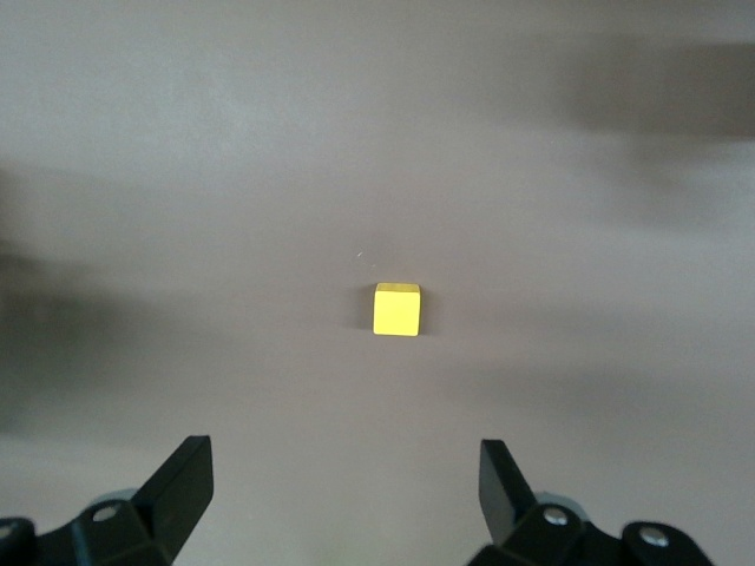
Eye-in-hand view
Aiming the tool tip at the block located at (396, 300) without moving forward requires 3 centimeters to the right and 1 centimeter up.
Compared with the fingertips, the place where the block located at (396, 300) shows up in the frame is higher.
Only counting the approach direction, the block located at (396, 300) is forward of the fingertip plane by 33 centimeters.
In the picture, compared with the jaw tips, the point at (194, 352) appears higher.
